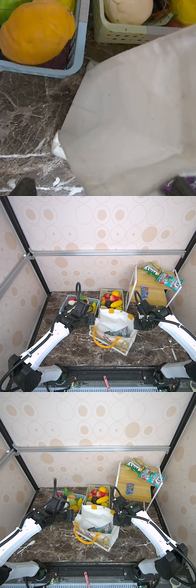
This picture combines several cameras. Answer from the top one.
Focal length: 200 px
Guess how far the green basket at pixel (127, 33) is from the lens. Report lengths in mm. 254 millimetres
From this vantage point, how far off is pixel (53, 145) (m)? 0.281 metres
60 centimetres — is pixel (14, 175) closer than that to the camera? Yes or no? yes
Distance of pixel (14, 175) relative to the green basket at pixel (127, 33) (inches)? 9.5 inches
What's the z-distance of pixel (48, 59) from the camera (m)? 0.224 metres
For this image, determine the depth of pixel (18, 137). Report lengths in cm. 29.1 centimetres
